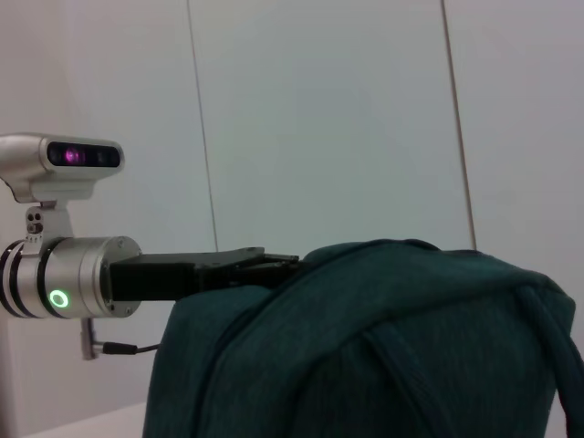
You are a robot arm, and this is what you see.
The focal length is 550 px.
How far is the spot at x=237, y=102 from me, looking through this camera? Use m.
Approximately 0.690 meters

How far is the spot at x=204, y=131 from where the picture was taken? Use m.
Approximately 0.730 meters

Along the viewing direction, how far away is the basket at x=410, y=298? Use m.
I can't spot any basket.

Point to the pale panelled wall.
x=319, y=118

